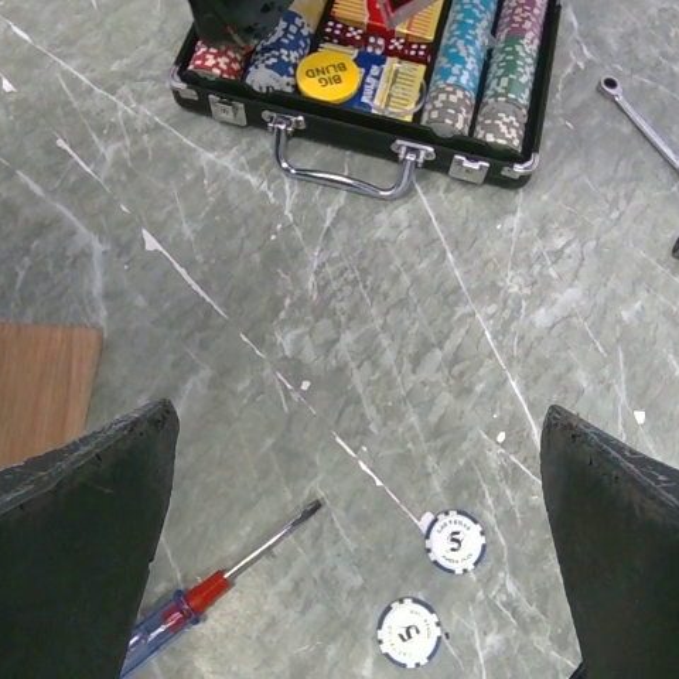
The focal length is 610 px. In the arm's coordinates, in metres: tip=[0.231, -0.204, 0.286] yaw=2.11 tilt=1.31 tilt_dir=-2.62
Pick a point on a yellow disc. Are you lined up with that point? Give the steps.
Yellow disc: pixel (328, 71)
Spot straight below the gripper: (335, 538)
Gap right in the picture ≈ -0.023 m
Gap up in the picture ≈ 0.349 m
Picture right, in the arm's axes = (cos(yaw), sin(yaw)) = (cos(2.11), sin(2.11)) = (-0.513, 0.858)
Picture up, in the arm's axes = (-sin(yaw), cos(yaw)) = (-0.858, -0.513)
Move = gap right · picture right + gap up · picture up = -0.023 · (-0.513, 0.858) + 0.349 · (-0.858, -0.513) = (-0.288, -0.199) m
New position = tip + move = (0.231, -0.204) + (-0.288, -0.199) = (-0.057, -0.403) m
Distance to move = √((-0.288)² + (-0.199)²) = 0.350 m
Lined up (within 0.02 m)? 0.350 ≥ 0.02, so no
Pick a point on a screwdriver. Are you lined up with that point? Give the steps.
Screwdriver: pixel (178, 614)
Spot straight below the gripper: (335, 538)
Gap right in the picture ≈ -0.090 m
Gap up in the picture ≈ -0.047 m
Picture right, in the arm's axes = (cos(yaw), sin(yaw)) = (cos(2.11), sin(2.11)) = (-0.513, 0.858)
Picture up, in the arm's axes = (-sin(yaw), cos(yaw)) = (-0.858, -0.513)
Move = gap right · picture right + gap up · picture up = -0.090 · (-0.513, 0.858) + (-0.047) · (-0.858, -0.513) = (0.086, -0.053) m
New position = tip + move = (0.231, -0.204) + (0.086, -0.053) = (0.317, -0.257) m
Distance to move = √(0.086² + (-0.053)²) = 0.101 m
Lined up (within 0.02 m)? 0.101 ≥ 0.02, so no
